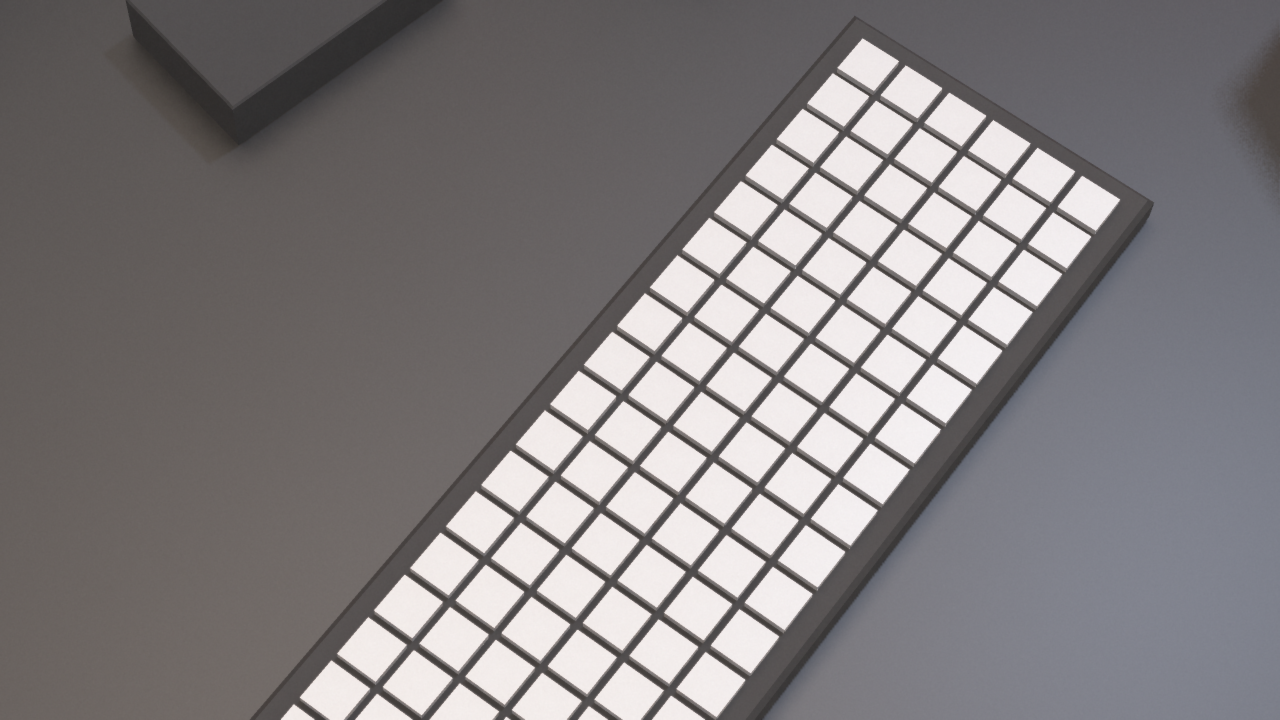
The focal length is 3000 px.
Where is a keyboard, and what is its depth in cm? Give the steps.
Location: (740, 418)
Opposite edges: (569, 347), (857, 594)
Span in pixels = sqrt((857 - 569)^2 + (594 - 347)^2) = 379 px
Actual span ≈ 13.2 cm
Depth = focal length * actual span / span in pixels = 3000 * 13.2 / 379 = 104.5 cm
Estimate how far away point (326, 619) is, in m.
1.00
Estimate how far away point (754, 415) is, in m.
1.02
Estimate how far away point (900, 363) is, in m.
1.03
